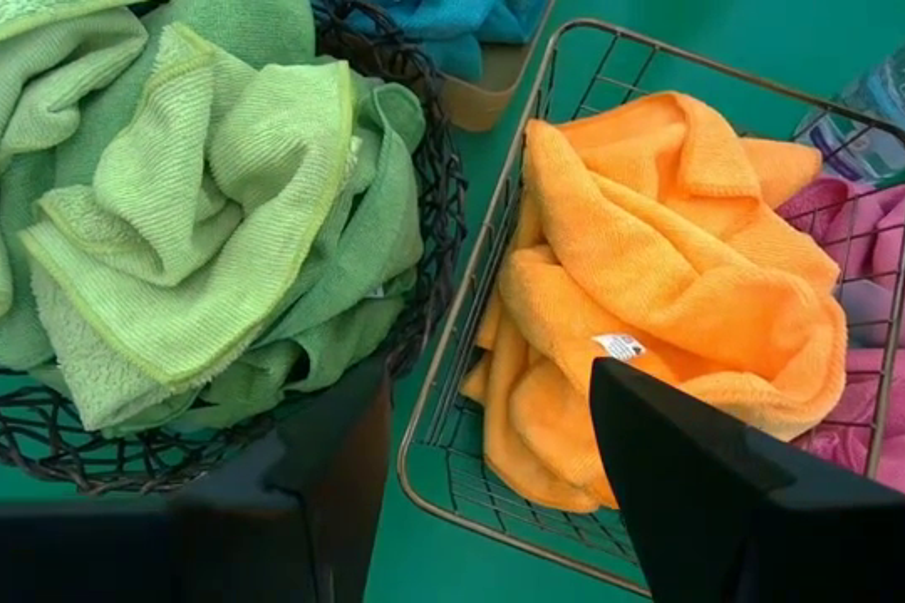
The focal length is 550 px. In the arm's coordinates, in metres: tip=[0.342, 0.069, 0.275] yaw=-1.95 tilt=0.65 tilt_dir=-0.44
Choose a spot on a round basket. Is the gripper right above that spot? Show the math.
Round basket: pixel (10, 411)
Spot straight below the gripper: (434, 440)
Gap right in the picture: about -0.231 m
Gap up in the picture: about 0.012 m
Picture right, in the arm's axes = (cos(yaw), sin(yaw)) = (cos(-1.95), sin(-1.95)) = (-0.370, -0.929)
Picture up, in the arm's axes = (-sin(yaw), cos(yaw)) = (0.929, -0.370)
Move = gap right * picture right + gap up * picture up = -0.231 * (-0.370, -0.929) + 0.012 * (0.929, -0.370) = (0.097, 0.210) m
Target = tip + move = (0.342, 0.069) + (0.097, 0.210) = (0.439, 0.279) m
Length of the move = sqrt(0.097^2 + 0.210^2) = 0.231 m
Lined up (within 0.02 m)? 0.231 >= 0.02, so no
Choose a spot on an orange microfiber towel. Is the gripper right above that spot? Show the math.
Orange microfiber towel: pixel (659, 258)
Spot straight below the gripper: (434, 440)
Gap right in the picture: about 0.120 m
Gap up in the picture: about 0.094 m
Picture right, in the arm's axes = (cos(yaw), sin(yaw)) = (cos(-1.95), sin(-1.95)) = (-0.370, -0.929)
Picture up, in the arm's axes = (-sin(yaw), cos(yaw)) = (0.929, -0.370)
Move = gap right * picture right + gap up * picture up = 0.120 * (-0.370, -0.929) + 0.094 * (0.929, -0.370) = (0.043, -0.146) m
Target = tip + move = (0.342, 0.069) + (0.043, -0.146) = (0.385, -0.077) m
Length of the move = sqrt(0.043^2 + (-0.146)^2) = 0.152 m
Lined up (within 0.02 m)? 0.152 >= 0.02, so no
